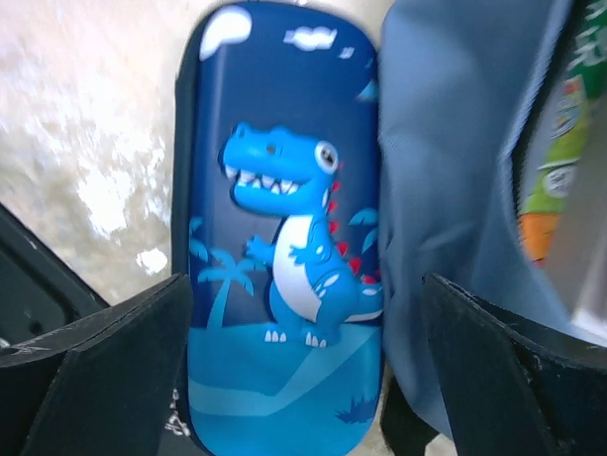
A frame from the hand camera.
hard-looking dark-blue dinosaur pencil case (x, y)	(277, 189)
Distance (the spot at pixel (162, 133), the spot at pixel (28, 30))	3.5 in
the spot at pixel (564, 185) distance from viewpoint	6.3 in
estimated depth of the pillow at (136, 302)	Pillow not visible
